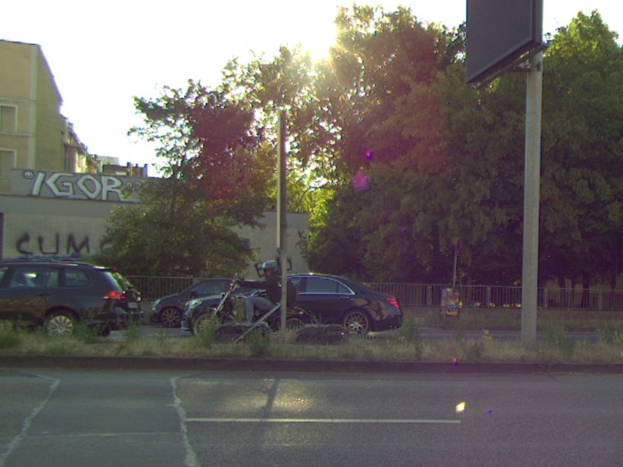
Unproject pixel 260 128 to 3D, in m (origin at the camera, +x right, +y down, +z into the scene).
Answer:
(-4.71, -9.81, 72.80)

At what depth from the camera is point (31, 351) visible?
1034 centimetres

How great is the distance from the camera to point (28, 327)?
12.0 metres

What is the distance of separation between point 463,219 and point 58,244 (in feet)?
72.3

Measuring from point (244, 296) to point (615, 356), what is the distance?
6.76 meters

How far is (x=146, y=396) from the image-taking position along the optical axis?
7.87 m

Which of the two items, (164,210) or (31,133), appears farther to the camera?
(31,133)

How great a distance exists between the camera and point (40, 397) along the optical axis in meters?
7.82

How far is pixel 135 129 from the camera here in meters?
30.1

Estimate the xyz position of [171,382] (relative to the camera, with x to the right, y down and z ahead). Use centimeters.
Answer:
(-159, 168, 866)

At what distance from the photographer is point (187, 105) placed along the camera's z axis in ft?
94.6

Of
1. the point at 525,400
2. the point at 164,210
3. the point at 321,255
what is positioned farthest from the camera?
the point at 321,255

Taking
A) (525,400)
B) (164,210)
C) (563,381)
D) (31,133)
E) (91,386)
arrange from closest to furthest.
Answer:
(525,400) < (91,386) < (563,381) < (164,210) < (31,133)

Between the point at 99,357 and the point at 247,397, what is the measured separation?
3172mm

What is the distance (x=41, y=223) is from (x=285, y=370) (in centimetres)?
3141

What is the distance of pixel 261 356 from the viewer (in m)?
10.2

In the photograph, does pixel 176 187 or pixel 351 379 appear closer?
pixel 351 379

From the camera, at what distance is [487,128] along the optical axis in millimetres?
26403

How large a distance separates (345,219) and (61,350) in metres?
27.3

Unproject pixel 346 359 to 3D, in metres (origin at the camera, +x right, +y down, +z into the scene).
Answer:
(0.51, 1.72, 10.16)

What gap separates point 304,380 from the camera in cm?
893

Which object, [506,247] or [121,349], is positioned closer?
[121,349]

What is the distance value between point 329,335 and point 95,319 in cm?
377
